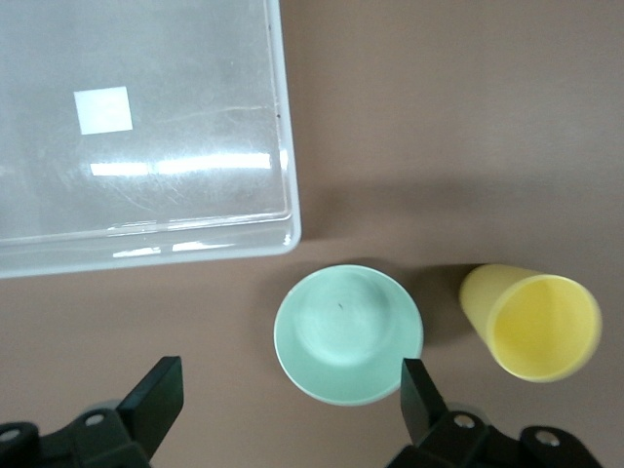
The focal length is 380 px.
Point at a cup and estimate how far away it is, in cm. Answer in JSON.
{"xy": [538, 322], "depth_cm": 31.2}
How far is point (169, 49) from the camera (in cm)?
30.8
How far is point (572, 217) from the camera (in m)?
0.327
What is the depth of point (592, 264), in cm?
33.4
